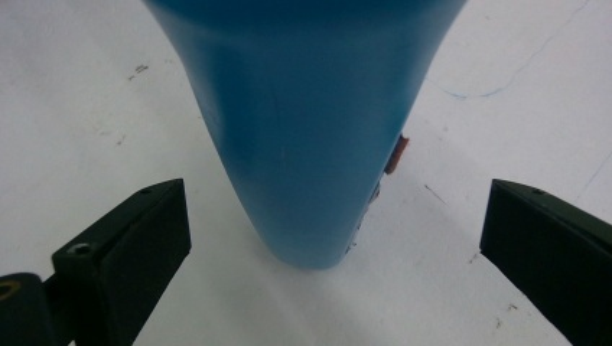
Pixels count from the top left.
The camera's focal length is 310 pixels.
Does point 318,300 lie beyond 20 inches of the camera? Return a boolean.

false

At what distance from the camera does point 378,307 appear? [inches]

6.2 inches

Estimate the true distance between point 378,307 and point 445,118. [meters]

0.123 meters

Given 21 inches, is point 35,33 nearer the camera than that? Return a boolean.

true

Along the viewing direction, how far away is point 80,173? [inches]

7.5 inches

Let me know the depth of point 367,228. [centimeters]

17.3 centimeters

